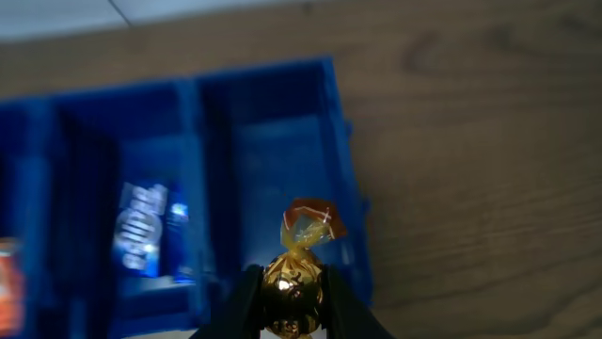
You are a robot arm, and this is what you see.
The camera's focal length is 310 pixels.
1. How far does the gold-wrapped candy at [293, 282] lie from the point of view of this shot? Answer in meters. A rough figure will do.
Roughly 0.08 m.
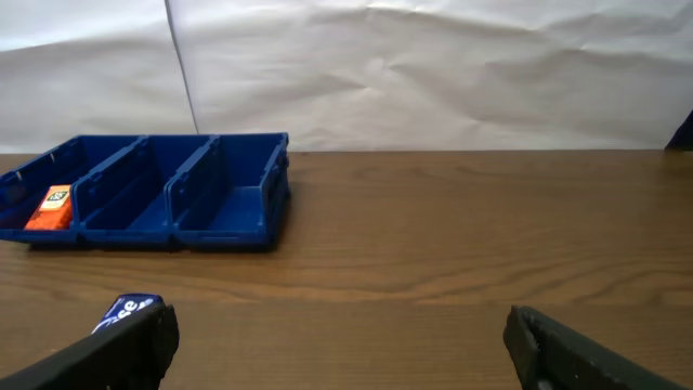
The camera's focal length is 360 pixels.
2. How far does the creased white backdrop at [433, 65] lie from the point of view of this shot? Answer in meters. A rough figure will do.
Roughly 0.53 m.
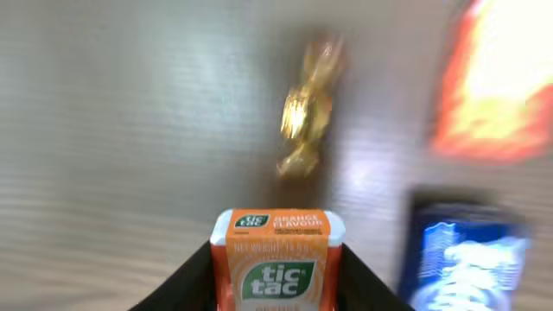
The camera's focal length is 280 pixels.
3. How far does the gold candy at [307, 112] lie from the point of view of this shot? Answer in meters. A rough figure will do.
Roughly 0.12 m.
